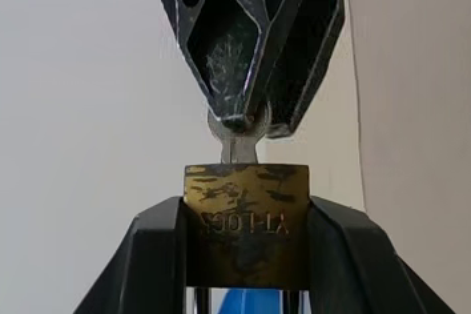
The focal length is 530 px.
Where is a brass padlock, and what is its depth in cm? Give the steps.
Location: (248, 224)
Opposite edges: (246, 164), (246, 286)
Apparent size = 286 - 164 = 122 px
Real size ≈ 2.1 cm
Distance = focal length · real size / apparent size = 530 · 2.1 / 122 = 9.1 cm
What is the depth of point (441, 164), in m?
0.276
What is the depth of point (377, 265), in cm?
7.1
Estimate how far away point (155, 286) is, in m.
0.068
